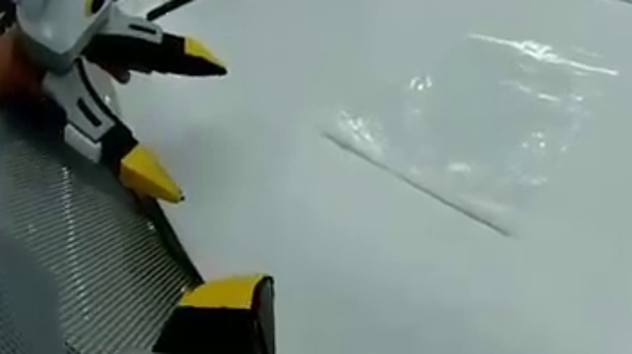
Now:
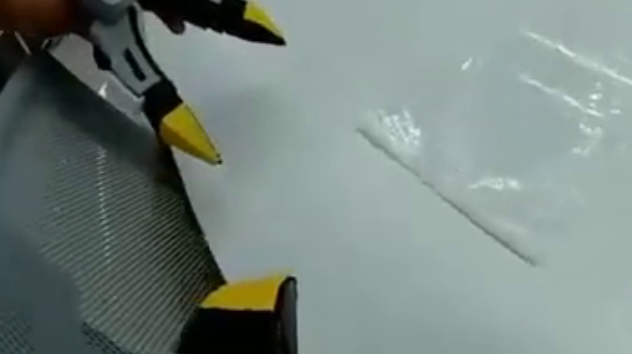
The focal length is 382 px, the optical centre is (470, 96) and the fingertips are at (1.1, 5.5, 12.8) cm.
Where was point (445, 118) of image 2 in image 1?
[406, 116]
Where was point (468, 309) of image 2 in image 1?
[451, 285]
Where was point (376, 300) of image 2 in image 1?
[356, 287]
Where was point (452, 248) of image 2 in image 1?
[428, 229]
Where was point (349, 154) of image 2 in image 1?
[315, 156]
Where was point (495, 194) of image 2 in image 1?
[464, 177]
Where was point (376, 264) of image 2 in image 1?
[353, 253]
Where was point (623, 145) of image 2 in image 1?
[585, 123]
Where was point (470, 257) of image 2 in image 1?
[446, 236]
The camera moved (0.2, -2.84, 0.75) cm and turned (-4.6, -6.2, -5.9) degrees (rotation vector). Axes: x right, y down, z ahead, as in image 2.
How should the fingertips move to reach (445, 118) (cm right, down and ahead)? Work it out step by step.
In image 1: (406, 116)
Lens distortion: small
With the camera's turn undone = (406, 116) rotated by (4.6, 6.2, 5.9) degrees = (448, 81)
Disparity in y = 81 − 118 = -37 px
Pixels from centre = 81 − 96 = -15 px
Depth = (focal length × move down − pixels from centre × move ahead) ÷ disparity = (382 × (-2.84) − (-15) × 0.75) ÷ (-37) = (-1084.88 − (-11.25)) ÷ (-37) = -1073.63 ÷ (-37) = 29.0 cm
Right of the camera = (x − centre x) × depth ÷ focal length = (445 − 470) × 29.0 ÷ 382 = -1.9 cm
Down from the camera = (y − centre y) × depth ÷ focal length = (118 − 96) × 29.0 ÷ 382 = 1.7 cm
Offset = (right, down, depth) − fingertips = (-1.9, 1.7, 29.0) − (1.1, 5.5, 12.8) = (-3.0, -3.8, 16.2) cm
Between the fingers? no
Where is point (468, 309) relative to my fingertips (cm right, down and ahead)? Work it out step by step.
In image 1: (451, 285)
Lens distortion: too large to triangulate
Estimated depth ≈ 17.5 cm
Right of the camera ≈ -0.1 cm
Down from the camera ≈ 11.0 cm
Offset = (right, down, depth) − fingertips = (-0.1, 11.0, 17.5) − (1.1, 5.5, 12.8) = (-1.2, 5.5, 4.7) cm
Between the fingers? no
